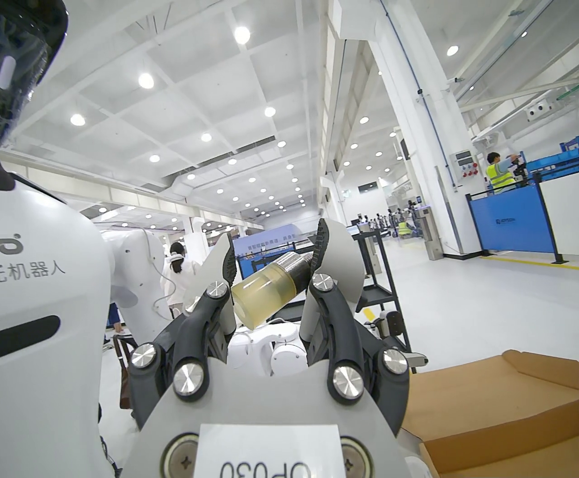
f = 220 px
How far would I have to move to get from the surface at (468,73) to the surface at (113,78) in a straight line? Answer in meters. 5.891 m.
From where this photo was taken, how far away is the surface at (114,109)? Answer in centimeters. 321.6 cm.
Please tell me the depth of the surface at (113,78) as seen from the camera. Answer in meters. 2.792 m.
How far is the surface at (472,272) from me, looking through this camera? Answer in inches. 112.0 in.
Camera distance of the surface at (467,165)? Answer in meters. 3.039 m.
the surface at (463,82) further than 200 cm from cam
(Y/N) Y.
